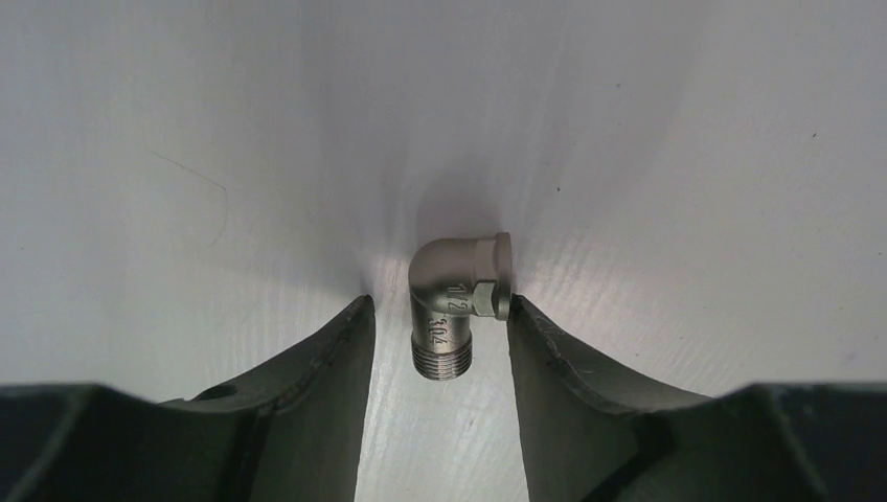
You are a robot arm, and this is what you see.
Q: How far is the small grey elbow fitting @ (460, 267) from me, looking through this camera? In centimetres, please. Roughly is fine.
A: Approx. 13 centimeters
